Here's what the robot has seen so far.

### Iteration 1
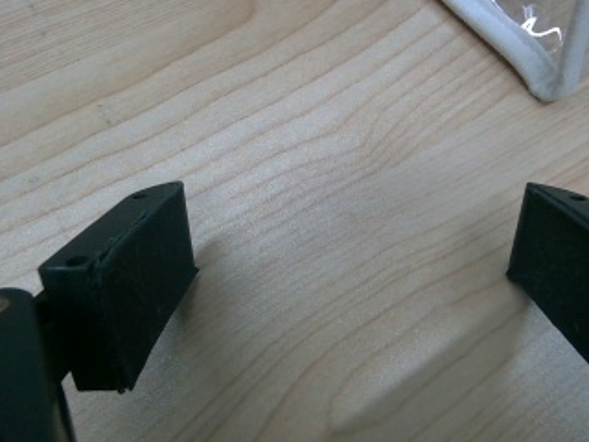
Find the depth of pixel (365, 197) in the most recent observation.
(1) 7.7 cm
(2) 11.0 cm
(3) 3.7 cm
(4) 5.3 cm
(2) 11.0 cm
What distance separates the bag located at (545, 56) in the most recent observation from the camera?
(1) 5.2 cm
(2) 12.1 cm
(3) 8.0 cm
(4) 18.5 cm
(2) 12.1 cm

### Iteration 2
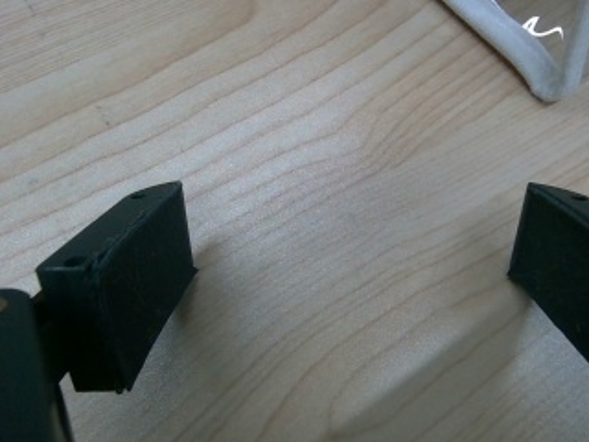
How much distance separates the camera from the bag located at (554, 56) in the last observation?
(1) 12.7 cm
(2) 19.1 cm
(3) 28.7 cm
(1) 12.7 cm

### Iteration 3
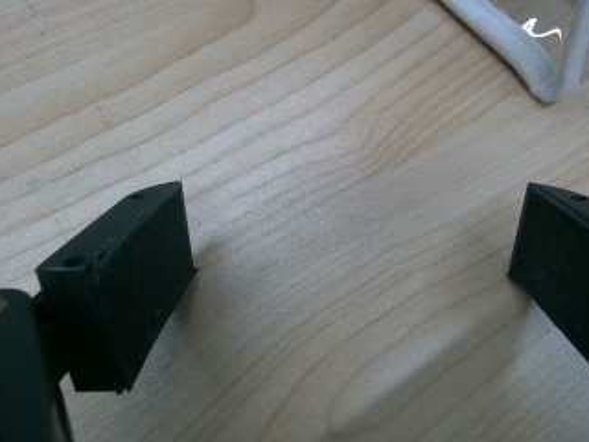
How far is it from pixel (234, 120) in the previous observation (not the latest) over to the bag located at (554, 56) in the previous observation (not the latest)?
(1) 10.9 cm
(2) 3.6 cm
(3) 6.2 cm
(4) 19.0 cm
(1) 10.9 cm
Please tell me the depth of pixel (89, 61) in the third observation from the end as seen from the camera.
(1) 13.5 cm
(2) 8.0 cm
(1) 13.5 cm
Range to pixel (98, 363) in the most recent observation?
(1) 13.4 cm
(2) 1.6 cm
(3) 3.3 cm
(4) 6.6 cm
(4) 6.6 cm
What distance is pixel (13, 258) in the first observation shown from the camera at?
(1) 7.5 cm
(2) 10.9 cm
(2) 10.9 cm
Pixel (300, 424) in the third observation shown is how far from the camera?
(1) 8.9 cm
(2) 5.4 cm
(1) 8.9 cm
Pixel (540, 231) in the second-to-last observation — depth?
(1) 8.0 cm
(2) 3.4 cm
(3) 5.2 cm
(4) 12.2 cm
(1) 8.0 cm
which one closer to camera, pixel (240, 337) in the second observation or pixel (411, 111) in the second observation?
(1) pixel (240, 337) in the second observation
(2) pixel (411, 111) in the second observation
(1) pixel (240, 337) in the second observation
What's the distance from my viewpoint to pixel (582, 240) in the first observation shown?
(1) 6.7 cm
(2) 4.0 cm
(1) 6.7 cm
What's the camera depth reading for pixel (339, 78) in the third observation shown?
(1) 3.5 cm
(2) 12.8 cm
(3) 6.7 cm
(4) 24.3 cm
(2) 12.8 cm
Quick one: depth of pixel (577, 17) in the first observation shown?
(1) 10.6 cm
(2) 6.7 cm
(1) 10.6 cm
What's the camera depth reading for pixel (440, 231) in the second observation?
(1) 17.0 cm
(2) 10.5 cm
(2) 10.5 cm
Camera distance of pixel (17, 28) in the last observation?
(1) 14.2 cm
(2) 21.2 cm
(1) 14.2 cm
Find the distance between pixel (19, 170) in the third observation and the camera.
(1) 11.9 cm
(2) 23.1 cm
(1) 11.9 cm
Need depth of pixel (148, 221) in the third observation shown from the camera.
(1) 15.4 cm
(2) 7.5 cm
(2) 7.5 cm
